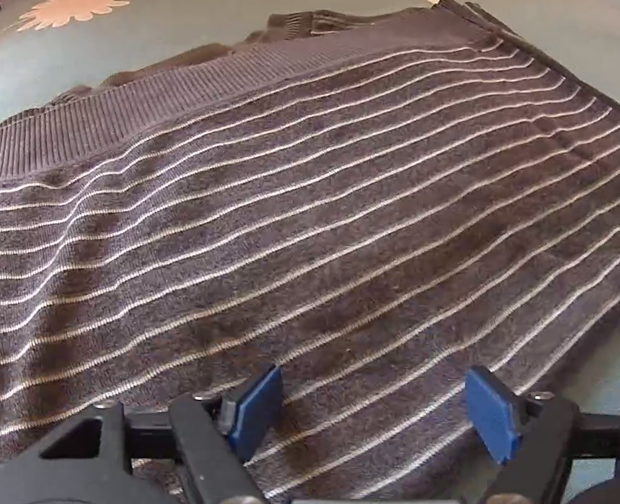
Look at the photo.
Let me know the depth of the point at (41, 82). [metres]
0.30 metres

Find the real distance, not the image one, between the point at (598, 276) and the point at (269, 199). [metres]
0.16 metres

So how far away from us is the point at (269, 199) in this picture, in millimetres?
207 millimetres

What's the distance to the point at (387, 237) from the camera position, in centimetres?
20 centimetres

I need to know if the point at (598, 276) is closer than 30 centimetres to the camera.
yes

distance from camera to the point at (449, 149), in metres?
0.23 metres

